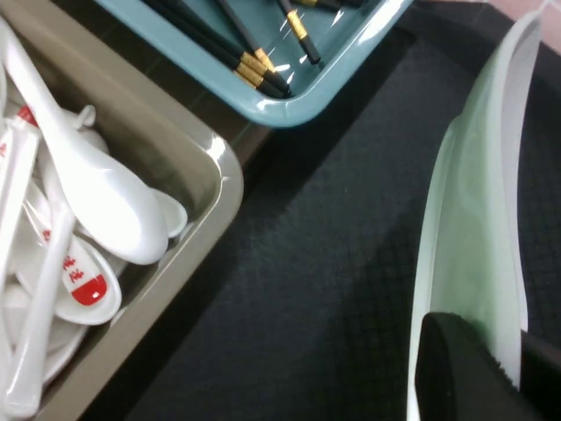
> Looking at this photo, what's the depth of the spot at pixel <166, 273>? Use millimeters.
Roughly 251 mm from the viewpoint.
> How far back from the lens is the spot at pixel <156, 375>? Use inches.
12.7 in or so.
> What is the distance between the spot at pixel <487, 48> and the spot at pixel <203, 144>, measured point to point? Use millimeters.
About 237 mm, straight-line.
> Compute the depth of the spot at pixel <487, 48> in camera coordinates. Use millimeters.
I'd say 388 mm.
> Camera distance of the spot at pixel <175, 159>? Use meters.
It's 0.286 m away.
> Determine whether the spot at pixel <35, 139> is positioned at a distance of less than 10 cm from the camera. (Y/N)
N
